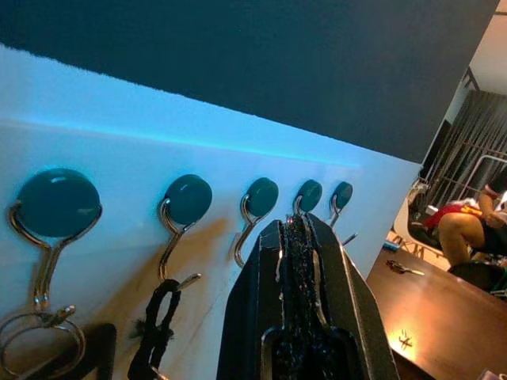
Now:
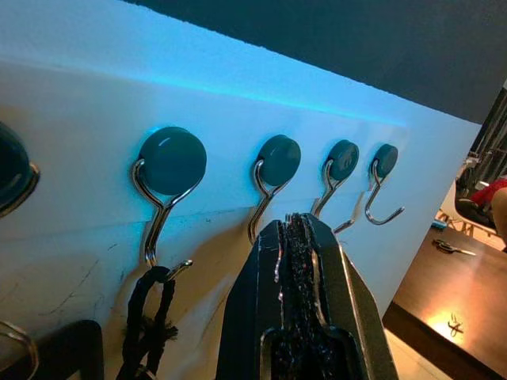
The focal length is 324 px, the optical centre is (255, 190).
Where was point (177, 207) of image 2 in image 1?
[186, 233]
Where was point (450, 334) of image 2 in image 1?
[400, 348]
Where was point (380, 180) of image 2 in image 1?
[339, 210]
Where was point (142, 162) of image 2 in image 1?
[167, 201]
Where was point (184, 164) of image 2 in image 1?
[196, 202]
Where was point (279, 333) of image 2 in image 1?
on the gripper
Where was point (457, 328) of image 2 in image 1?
[407, 342]
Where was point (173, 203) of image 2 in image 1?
[184, 230]
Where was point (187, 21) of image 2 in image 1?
[206, 103]
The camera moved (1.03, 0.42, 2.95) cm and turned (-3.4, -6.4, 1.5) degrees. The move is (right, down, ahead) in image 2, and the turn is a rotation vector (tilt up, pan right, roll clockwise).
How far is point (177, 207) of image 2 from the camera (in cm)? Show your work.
Match in image 1: (186, 233)
Lens distortion: small
Corrected for the turn = (186, 233) rotated by (3.4, 6.4, -1.5) degrees = (224, 214)
Parallax in x = 224 - 177 = 47 px
Pixels from centre = 224 - 255 = -31 px
Depth = (focal length × move right - pixels from centre × move ahead) / parallax = (324 × 1.03 - (-31) × 2.95) / 47 = (333.72 - (-91.45)) / 47 = 425.17 / 47 = 9.0 cm
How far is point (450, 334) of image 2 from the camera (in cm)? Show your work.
Match in image 1: (400, 348)
Lens distortion: small
Corrected for the turn = (400, 348) rotated by (3.4, 6.4, -1.5) degrees = (445, 329)
Parallax in x = 445 - 450 = -5 px, too small to triangulate
Depth ≈ 56.4 cm
